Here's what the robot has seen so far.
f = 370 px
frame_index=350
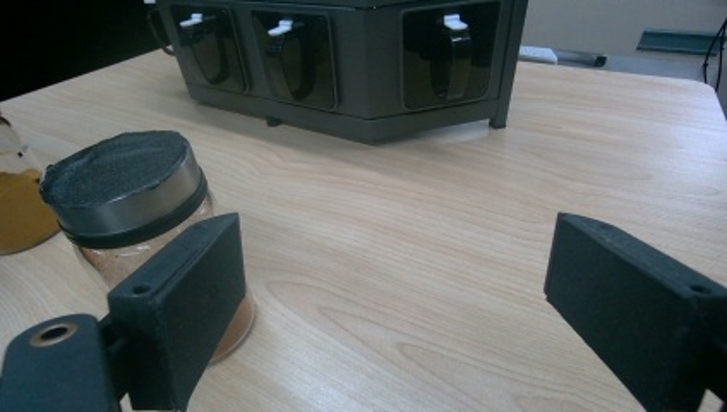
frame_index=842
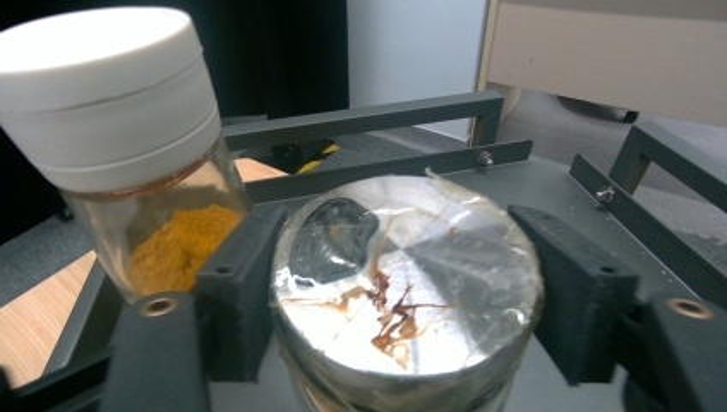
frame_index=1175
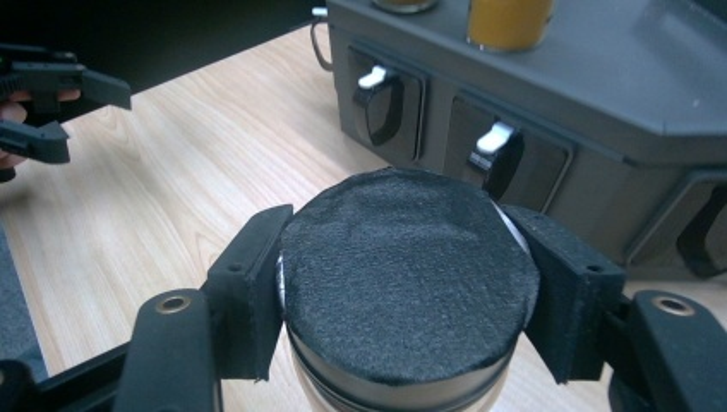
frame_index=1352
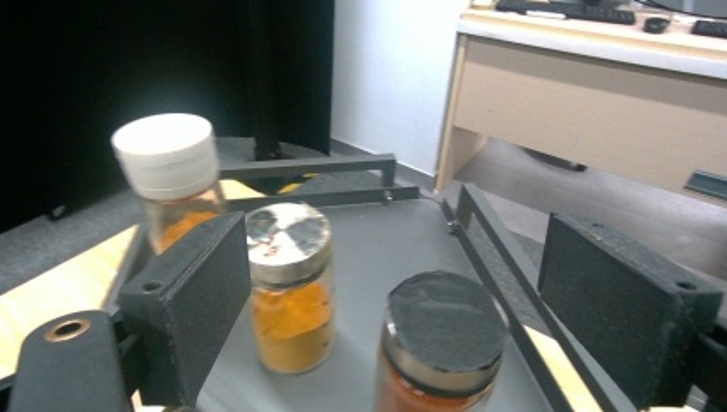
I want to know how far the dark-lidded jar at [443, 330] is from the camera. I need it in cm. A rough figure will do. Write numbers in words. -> Sixteen centimetres
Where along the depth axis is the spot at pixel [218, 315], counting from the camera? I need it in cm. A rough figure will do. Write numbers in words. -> Eight centimetres
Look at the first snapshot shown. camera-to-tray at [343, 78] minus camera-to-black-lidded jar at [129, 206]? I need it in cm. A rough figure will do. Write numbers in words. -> Eighteen centimetres
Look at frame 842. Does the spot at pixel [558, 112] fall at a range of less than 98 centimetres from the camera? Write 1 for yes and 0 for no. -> 0
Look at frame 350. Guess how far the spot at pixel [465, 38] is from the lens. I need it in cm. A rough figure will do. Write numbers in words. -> Twenty-seven centimetres
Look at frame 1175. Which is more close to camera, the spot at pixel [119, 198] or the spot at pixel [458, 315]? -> The spot at pixel [458, 315]
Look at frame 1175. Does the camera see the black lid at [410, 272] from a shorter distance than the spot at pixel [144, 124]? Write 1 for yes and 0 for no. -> 1
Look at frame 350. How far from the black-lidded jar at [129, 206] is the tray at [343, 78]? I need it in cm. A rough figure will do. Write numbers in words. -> Twenty-two centimetres
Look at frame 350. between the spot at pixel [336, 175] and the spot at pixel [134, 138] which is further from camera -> The spot at pixel [336, 175]
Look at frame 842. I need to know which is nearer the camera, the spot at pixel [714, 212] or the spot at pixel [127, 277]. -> The spot at pixel [127, 277]
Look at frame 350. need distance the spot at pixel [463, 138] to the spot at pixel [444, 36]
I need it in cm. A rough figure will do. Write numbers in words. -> Ten centimetres
